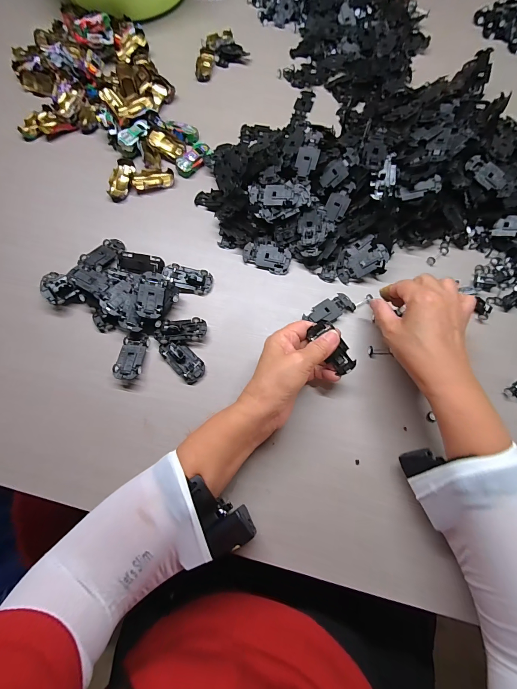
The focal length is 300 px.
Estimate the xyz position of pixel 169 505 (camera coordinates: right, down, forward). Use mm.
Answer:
(-79, 142, 266)

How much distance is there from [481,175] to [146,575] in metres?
0.595

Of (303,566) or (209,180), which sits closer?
(303,566)

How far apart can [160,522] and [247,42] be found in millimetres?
788

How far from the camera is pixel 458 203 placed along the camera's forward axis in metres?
0.413

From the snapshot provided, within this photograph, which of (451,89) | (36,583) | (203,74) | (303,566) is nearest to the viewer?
(36,583)

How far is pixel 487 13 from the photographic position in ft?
1.909

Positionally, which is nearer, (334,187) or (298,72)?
(334,187)

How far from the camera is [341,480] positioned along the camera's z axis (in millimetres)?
329

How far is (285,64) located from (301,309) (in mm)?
485

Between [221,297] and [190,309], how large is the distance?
0.043m

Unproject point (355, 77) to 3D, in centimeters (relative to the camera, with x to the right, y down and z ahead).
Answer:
(16.9, -46.5, 52.5)

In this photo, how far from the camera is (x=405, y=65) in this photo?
51.2 centimetres

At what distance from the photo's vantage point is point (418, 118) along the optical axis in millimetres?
397

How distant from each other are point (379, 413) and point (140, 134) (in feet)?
1.759

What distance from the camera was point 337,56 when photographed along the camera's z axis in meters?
0.539

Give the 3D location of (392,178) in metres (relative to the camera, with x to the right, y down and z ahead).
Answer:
(0.175, -0.217, 0.396)

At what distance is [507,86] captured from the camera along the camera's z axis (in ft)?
1.768

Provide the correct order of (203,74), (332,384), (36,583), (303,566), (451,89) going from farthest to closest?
(203,74) → (451,89) → (332,384) → (303,566) → (36,583)

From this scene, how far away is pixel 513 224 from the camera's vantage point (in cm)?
39.8

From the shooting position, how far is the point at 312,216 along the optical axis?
0.407 metres

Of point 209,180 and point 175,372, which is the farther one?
point 209,180

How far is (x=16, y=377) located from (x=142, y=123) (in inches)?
39.60
